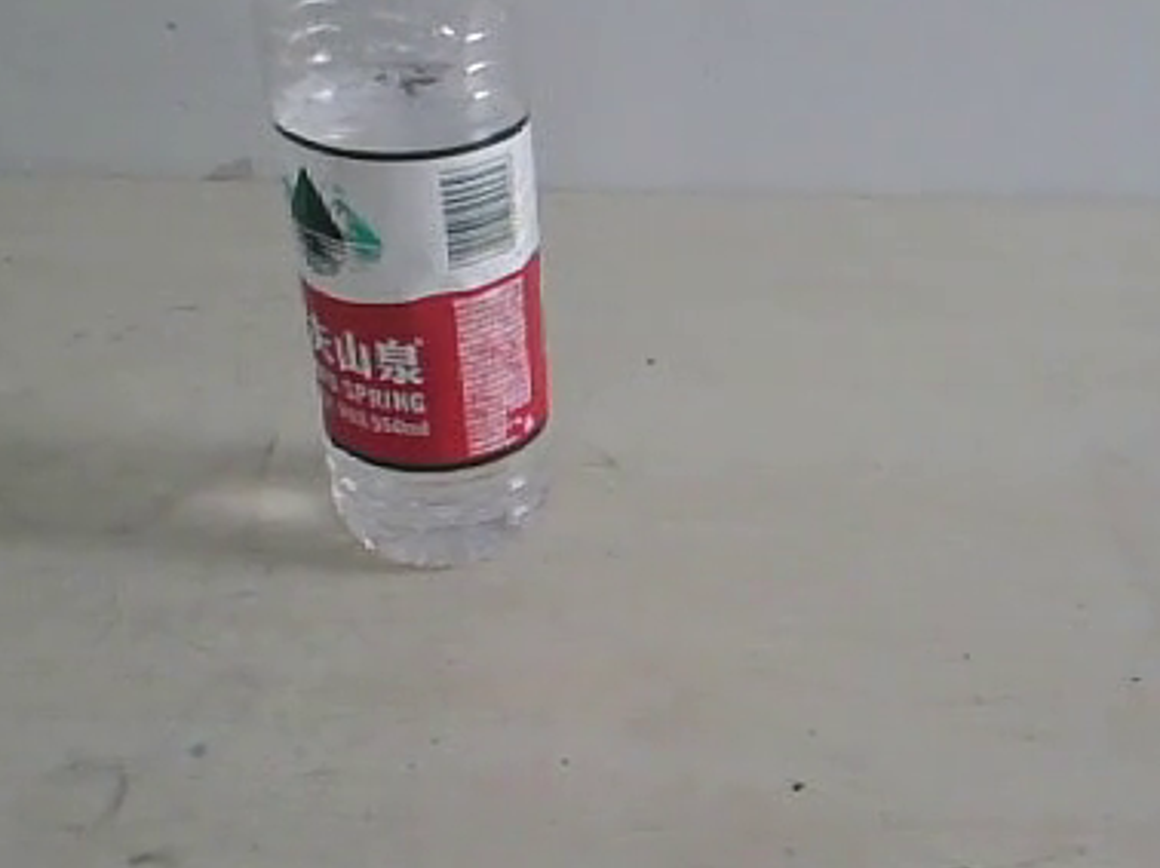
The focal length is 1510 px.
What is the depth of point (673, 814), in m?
0.362
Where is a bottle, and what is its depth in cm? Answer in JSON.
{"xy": [388, 10], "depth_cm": 36.0}
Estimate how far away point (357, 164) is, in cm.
36.8
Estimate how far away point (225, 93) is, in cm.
64.2
